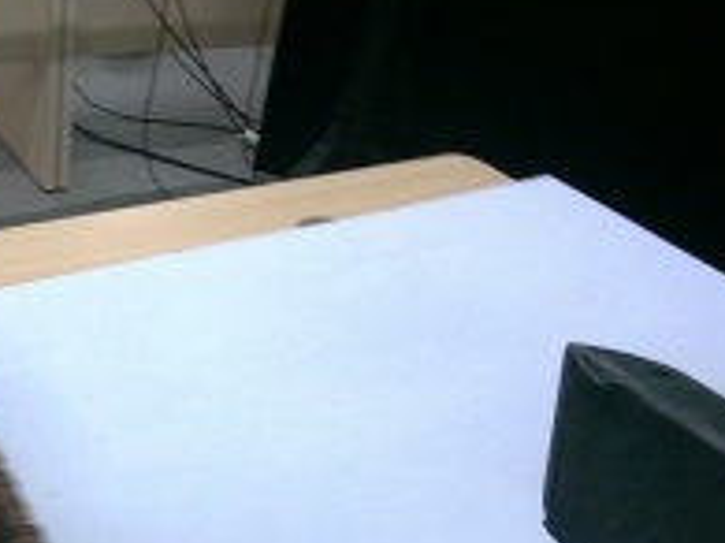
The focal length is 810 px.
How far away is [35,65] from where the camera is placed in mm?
1732

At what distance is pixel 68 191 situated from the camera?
1.85 metres

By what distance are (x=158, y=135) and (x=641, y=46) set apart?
4.356 ft

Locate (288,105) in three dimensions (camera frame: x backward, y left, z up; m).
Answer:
(-1.700, 0.159, 0.341)

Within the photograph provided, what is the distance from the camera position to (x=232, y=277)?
0.53 meters

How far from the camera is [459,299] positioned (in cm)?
57.5

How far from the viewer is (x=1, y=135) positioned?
1994 millimetres

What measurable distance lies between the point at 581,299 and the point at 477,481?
22.8cm

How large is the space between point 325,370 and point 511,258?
0.744 feet

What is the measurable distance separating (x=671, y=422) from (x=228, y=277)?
1.507 feet

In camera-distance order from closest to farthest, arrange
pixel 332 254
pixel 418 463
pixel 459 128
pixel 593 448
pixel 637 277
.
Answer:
1. pixel 593 448
2. pixel 418 463
3. pixel 332 254
4. pixel 637 277
5. pixel 459 128

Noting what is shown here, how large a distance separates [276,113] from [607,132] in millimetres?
673

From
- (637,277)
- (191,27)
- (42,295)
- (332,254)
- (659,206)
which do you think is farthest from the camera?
(191,27)

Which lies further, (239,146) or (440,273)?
(239,146)

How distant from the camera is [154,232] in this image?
583 mm

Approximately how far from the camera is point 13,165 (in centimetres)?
191.8

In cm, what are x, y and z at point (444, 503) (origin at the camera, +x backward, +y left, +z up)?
(-40.5, -3.9, -11.5)

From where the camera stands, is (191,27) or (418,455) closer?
(418,455)

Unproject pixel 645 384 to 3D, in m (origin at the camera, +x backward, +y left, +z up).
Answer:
(-0.093, -0.030, -0.012)

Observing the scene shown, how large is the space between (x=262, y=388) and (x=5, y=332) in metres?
0.15

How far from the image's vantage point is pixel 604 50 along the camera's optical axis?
1.31 meters

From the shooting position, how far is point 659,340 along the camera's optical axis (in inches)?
23.19
